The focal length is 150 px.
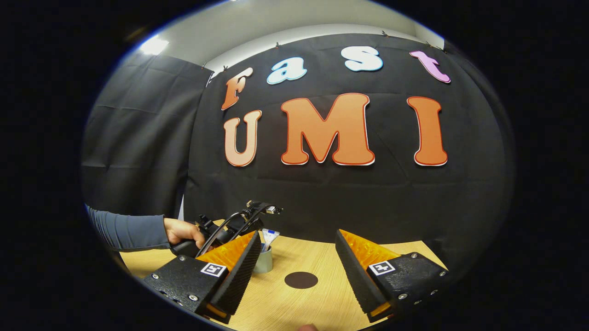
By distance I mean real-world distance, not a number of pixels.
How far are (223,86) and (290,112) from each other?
0.69 meters

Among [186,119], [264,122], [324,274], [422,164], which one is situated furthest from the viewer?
[186,119]

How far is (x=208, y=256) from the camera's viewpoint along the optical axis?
3.18 inches

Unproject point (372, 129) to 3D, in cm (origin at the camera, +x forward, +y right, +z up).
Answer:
(43.4, 25.8, 15.6)

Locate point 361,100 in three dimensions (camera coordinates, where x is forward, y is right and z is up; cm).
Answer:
(44.0, 23.6, 28.3)

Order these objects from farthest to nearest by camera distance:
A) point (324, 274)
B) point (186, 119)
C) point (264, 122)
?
point (186, 119) > point (264, 122) > point (324, 274)

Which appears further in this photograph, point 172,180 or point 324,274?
point 172,180

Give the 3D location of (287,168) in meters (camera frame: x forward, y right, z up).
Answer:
(0.591, -0.035, 0.005)

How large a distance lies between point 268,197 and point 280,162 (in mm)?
187

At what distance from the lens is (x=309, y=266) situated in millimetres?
362

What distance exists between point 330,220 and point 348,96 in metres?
0.54

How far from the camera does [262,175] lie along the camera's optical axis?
65.0 cm

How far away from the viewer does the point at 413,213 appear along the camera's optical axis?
1.237ft

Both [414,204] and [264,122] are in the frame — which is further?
[264,122]

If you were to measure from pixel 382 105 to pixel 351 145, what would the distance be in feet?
0.69

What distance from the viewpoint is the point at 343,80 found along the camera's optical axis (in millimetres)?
465

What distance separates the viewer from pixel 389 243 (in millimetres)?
418

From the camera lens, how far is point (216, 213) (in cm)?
82.0

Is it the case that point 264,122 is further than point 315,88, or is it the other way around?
point 264,122

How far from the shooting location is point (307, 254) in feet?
1.45

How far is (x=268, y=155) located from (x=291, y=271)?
20.32 inches

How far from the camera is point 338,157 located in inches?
19.45

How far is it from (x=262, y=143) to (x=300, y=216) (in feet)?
1.31
